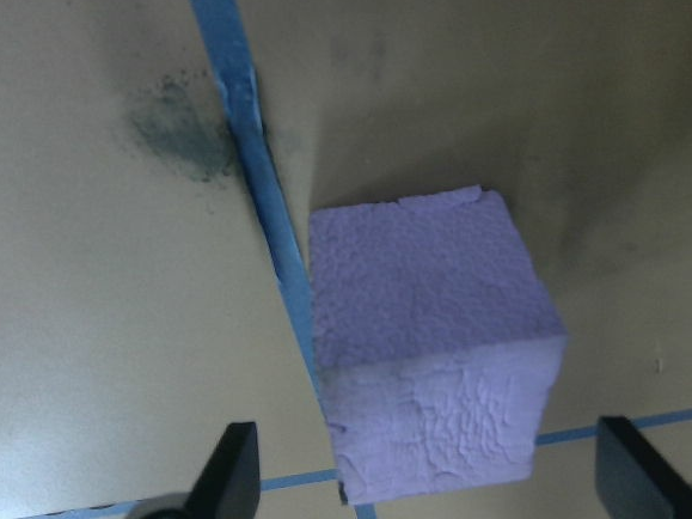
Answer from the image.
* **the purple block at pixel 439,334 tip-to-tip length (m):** 0.082
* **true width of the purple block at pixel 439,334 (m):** 0.055
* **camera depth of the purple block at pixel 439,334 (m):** 0.124
